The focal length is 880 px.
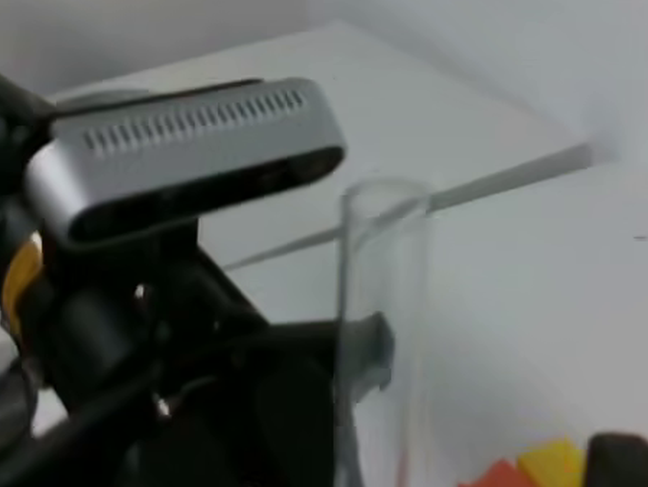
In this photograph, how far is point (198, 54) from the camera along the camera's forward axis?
1.512 metres

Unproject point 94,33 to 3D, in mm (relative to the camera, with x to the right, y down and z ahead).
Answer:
(-371, -338, 1435)

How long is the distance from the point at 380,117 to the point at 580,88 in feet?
0.752

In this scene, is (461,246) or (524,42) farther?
(524,42)

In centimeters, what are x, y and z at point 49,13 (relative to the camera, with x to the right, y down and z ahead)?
(-43.1, -36.1, 139.8)

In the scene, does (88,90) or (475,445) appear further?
(88,90)

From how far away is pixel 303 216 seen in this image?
33.74 inches

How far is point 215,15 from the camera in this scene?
4.888 ft

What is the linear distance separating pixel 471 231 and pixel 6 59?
925mm

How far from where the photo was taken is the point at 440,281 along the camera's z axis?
2.415ft

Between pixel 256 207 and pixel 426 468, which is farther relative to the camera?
pixel 256 207

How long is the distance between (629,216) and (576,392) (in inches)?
10.20

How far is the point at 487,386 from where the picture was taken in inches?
24.34

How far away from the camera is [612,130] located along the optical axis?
0.909m

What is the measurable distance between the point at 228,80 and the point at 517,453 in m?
0.779

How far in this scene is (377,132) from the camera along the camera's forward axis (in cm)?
100.4

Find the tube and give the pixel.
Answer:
(377,373)

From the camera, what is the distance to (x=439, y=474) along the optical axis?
55.2 centimetres
